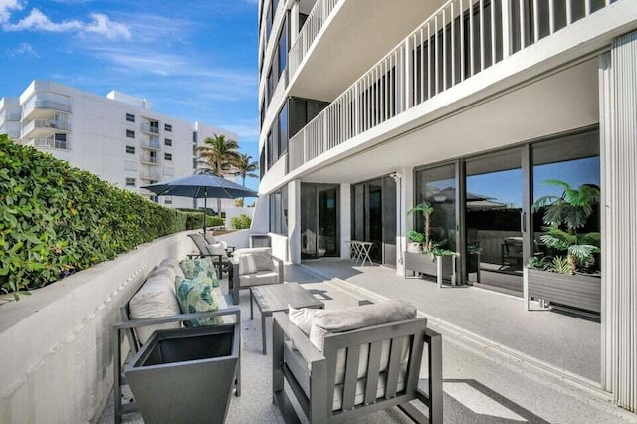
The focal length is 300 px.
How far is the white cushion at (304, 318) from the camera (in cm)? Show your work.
Opposite edges: (288, 307), (315, 318)
Actual size ≈ 21.4 cm
Size in the image = √((315 - 288)² + (318 - 307)²) = 29 px
Distance = focal length × actual size / size in the image = 300 × 21.4 / 29 = 221.4 cm
